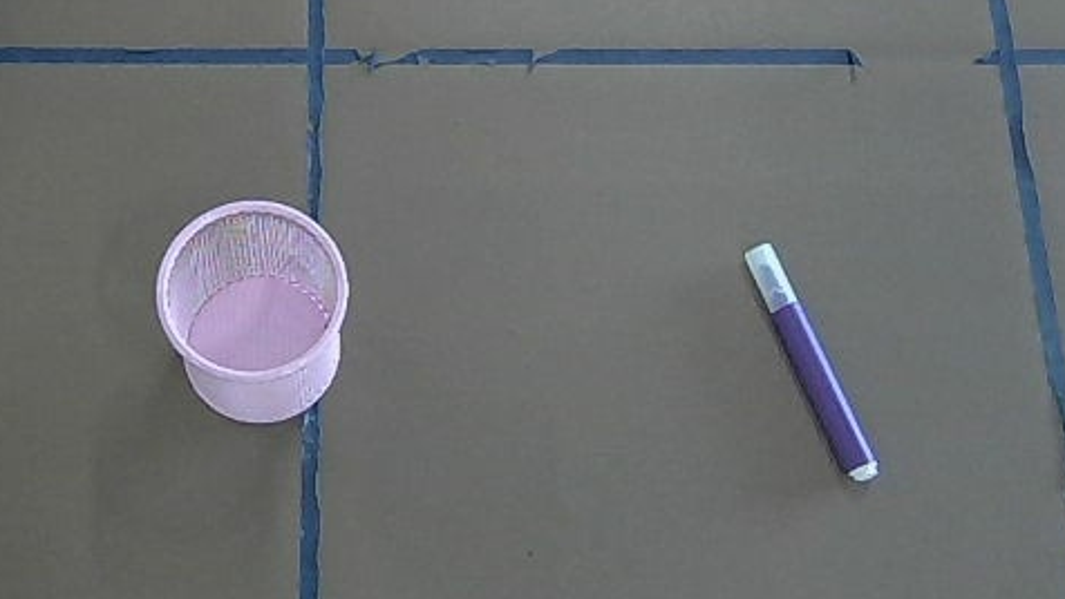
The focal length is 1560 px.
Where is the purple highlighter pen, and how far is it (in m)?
(808, 360), 0.827 m
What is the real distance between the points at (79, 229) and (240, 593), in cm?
21.8
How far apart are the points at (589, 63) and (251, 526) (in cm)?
32.6
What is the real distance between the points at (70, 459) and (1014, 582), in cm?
48.6
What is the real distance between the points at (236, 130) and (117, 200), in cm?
7.9
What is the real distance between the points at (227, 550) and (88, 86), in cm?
27.8
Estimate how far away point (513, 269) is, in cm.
85.3
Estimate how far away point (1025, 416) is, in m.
0.825
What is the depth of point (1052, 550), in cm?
80.0
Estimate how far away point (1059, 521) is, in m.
0.805
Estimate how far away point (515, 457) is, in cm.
81.9
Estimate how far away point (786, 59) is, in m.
0.898
